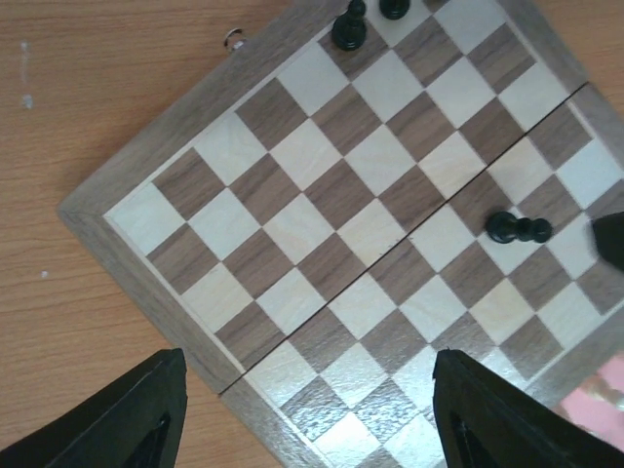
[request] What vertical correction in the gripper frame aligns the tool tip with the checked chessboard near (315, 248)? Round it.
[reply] It's 3 centimeters down.
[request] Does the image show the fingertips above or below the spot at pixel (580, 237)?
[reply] The fingertips appear below the spot at pixel (580, 237) in the image.
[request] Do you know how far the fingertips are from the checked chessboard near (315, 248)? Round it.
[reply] Estimated at 13 centimeters.
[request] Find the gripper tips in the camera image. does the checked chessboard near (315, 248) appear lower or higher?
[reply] The checked chessboard near (315, 248) is higher in the camera image.
